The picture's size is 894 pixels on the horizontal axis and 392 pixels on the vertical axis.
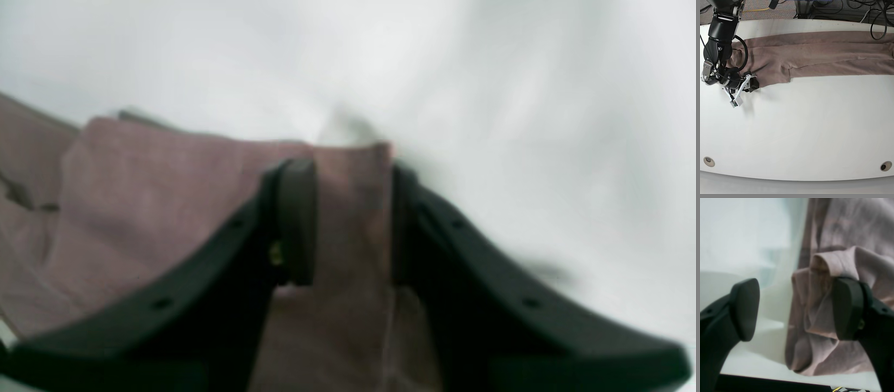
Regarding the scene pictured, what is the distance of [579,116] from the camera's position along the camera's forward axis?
0.129m

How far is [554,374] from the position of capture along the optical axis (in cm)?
4.1

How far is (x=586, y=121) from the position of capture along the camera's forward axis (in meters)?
0.128

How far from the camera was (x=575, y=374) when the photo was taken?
0.134 ft

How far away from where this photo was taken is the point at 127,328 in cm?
5.0
